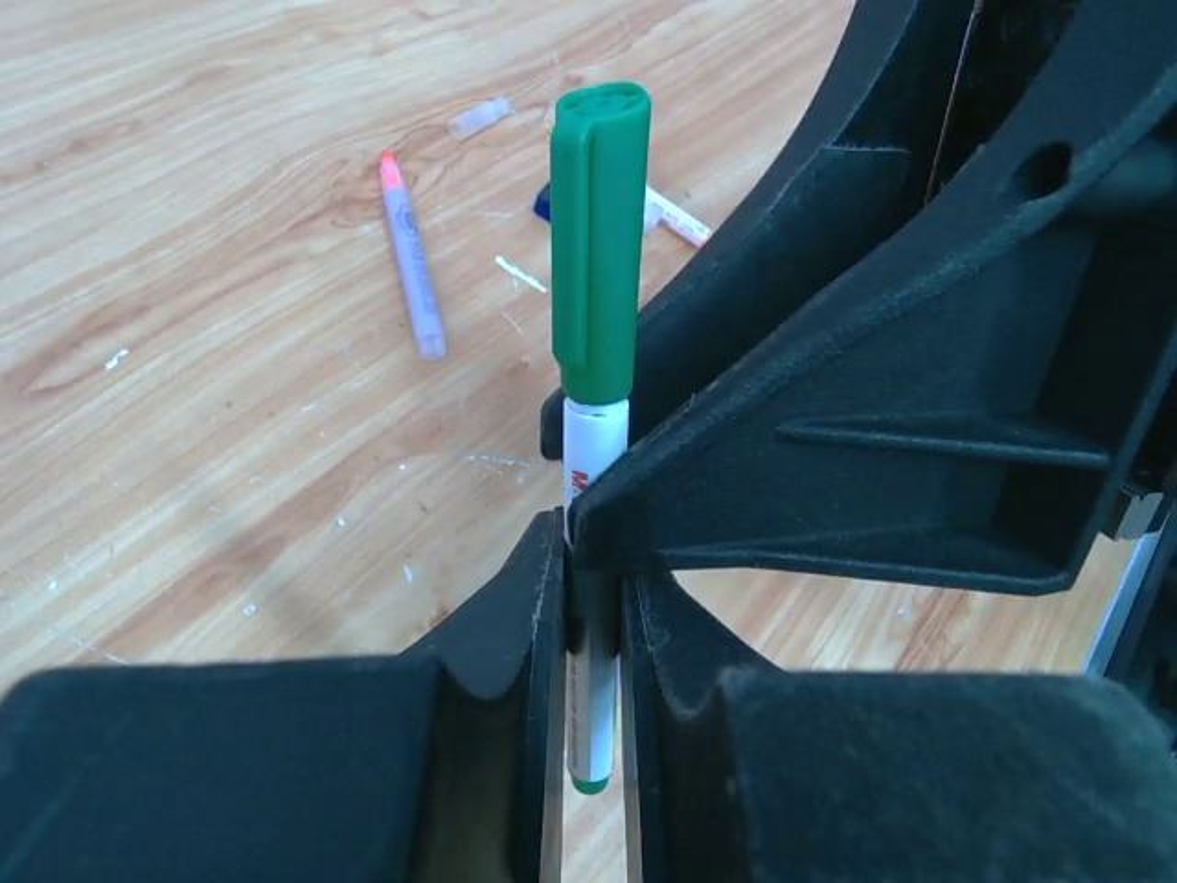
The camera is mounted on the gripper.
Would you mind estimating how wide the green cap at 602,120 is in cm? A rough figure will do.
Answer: about 1 centimetre
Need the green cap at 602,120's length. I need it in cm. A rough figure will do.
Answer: about 4 centimetres
